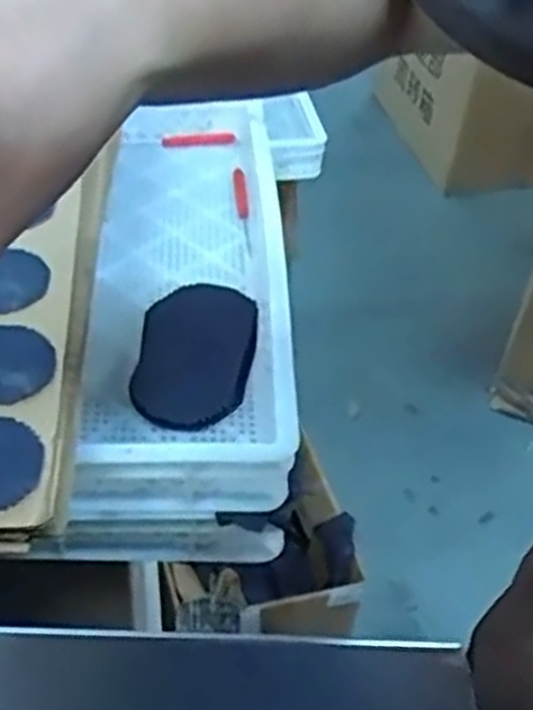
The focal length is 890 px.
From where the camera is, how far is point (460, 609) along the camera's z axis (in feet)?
4.526

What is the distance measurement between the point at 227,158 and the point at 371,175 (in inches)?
49.43

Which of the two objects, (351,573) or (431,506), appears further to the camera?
(431,506)

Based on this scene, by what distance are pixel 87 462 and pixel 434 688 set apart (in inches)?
10.05

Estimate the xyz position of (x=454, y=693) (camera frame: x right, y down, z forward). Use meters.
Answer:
(0.063, 0.114, 0.306)

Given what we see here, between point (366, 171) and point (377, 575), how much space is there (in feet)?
3.076

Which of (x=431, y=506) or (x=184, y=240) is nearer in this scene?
(x=184, y=240)

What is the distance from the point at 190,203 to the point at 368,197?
1.301m

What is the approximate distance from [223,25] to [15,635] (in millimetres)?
217

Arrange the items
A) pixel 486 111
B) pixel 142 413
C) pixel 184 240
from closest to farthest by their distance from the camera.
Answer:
pixel 142 413
pixel 184 240
pixel 486 111

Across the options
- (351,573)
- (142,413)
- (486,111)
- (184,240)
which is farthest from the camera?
(486,111)

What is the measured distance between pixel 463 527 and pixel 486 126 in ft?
3.132

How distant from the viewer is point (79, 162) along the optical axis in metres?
0.254

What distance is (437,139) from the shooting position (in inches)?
80.89

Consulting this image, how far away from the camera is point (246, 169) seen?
81.0 cm

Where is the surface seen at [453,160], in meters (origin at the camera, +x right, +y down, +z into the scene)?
(0.438, -0.459, 2.140)

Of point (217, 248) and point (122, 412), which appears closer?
point (122, 412)

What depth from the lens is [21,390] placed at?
0.492 meters

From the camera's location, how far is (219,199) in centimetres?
77.4

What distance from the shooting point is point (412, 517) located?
4.892 ft

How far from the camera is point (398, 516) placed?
4.888 feet

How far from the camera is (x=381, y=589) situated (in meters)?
1.394

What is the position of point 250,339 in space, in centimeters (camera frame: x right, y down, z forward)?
(-1.2, -1.1, 63.4)
